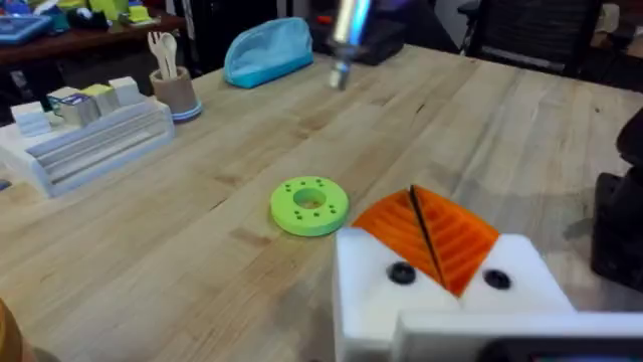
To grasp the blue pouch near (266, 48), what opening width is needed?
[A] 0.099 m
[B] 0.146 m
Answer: A
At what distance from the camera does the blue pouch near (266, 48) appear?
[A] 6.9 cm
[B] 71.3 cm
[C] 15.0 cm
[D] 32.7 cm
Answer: B
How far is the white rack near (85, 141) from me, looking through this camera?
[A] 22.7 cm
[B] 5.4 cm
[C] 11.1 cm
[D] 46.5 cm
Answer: D
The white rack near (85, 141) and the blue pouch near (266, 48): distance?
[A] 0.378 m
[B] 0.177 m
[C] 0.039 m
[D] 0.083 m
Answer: A
